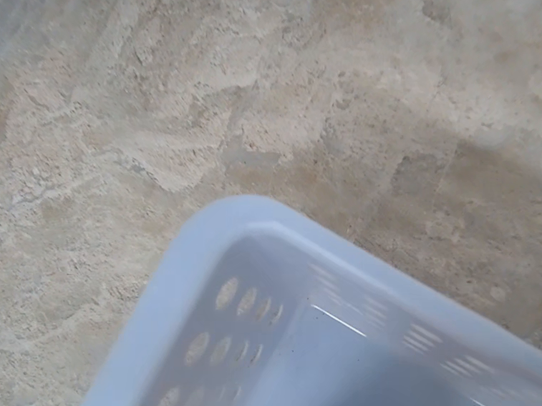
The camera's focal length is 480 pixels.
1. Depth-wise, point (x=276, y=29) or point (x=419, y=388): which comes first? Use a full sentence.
Comparing how far point (x=276, y=29) and point (x=419, y=388) are from the camera, the nearer is point (x=419, y=388).
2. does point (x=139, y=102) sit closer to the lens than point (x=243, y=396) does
Nope
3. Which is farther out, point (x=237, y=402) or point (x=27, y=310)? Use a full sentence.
When point (x=237, y=402) and point (x=27, y=310) are compared by camera distance, the farther is point (x=27, y=310).
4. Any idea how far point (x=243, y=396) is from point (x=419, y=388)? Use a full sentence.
Going straight from point (x=243, y=396) to point (x=419, y=388) covers 6.5 centimeters.
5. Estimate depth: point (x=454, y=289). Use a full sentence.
Point (x=454, y=289) has a depth from the camera of 17.4 centimeters.
